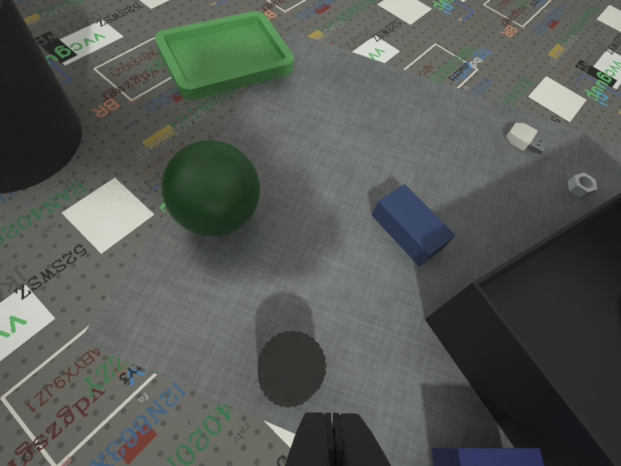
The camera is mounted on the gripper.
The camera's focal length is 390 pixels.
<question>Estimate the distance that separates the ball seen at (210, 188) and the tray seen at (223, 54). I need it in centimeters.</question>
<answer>About 17.4cm, straight-line.</answer>
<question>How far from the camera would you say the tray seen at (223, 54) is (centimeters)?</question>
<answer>The depth is 32.8cm.</answer>
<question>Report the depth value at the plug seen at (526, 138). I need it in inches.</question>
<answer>12.2in, roughly.</answer>
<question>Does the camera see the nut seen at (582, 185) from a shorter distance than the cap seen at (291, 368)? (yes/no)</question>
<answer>no</answer>
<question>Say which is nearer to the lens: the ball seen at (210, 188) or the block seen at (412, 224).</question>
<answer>The ball.</answer>
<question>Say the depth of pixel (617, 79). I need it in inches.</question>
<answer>Around 14.7in.</answer>
